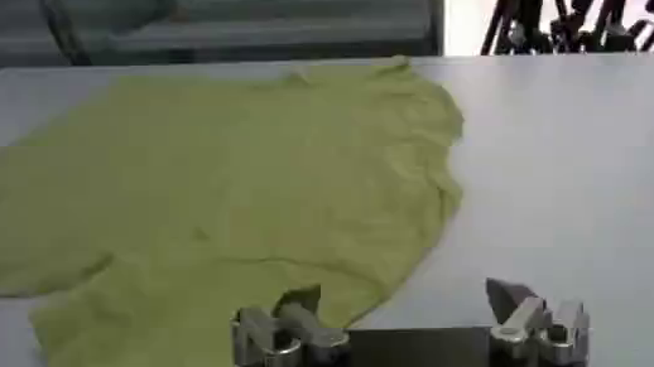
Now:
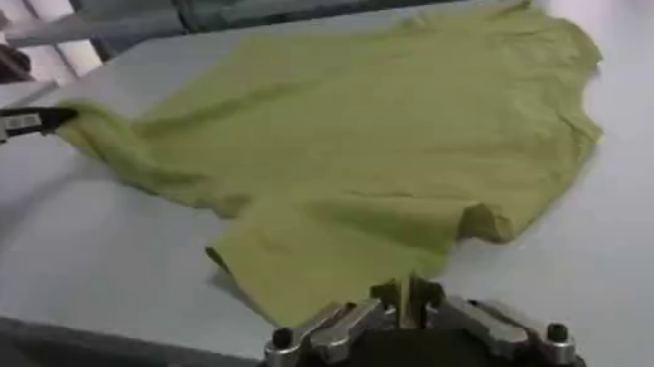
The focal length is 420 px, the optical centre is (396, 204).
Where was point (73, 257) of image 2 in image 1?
out of view
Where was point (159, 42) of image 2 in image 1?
[20, 73]
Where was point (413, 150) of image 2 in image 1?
[273, 214]
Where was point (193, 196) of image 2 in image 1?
[18, 264]
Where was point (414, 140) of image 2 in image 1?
[276, 203]
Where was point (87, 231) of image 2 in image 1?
out of view
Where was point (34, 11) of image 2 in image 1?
out of view
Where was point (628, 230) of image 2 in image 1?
[459, 301]
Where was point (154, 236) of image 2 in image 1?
out of view
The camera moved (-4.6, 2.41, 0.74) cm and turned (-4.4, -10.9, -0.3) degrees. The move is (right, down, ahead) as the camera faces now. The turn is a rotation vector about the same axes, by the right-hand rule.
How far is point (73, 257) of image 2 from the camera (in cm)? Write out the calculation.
Match in image 1: out of view, so can't triangulate
Depth ≈ 31.3 cm
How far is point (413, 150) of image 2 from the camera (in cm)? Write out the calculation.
Match in image 1: (273, 214)
Lens distortion: small
With the camera's turn undone = (273, 214) rotated by (4.4, 10.9, 0.3) degrees = (356, 181)
Disparity in x = 356 - 413 = -57 px
Pixels from centre = 356 - 396 = -40 px
Depth = (focal length × move right - pixels from centre × move ahead) / disparity = (420 × (-4.6) - (-40) × 0.74) / (-57) = (-1932 - (-29.6)) / (-57) = -1902.4 / (-57) = 33.4 cm
